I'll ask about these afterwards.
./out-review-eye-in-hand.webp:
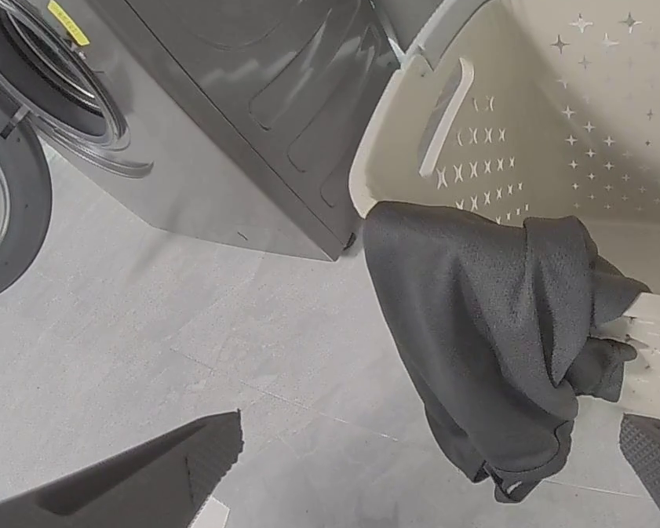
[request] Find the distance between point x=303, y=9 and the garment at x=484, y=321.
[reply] Approximately 20 inches.
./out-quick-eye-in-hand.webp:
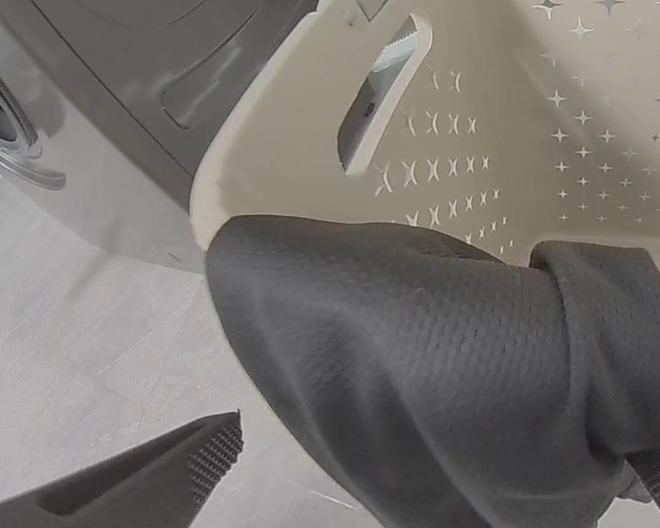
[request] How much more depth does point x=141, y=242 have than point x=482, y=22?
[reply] Approximately 16 inches.
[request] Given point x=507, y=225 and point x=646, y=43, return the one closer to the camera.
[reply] Point x=646, y=43.
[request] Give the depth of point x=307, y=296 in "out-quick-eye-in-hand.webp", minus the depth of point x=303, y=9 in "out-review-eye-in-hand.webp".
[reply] -16 inches.
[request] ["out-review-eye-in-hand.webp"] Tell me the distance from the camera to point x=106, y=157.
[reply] Approximately 26 inches.
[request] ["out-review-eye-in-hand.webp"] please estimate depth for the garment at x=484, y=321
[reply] Approximately 6 inches.
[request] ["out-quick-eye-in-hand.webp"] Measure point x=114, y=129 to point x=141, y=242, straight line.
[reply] Approximately 13 inches.
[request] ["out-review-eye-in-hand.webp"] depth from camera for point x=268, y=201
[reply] Approximately 21 inches.
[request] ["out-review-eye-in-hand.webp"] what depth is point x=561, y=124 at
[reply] Approximately 14 inches.
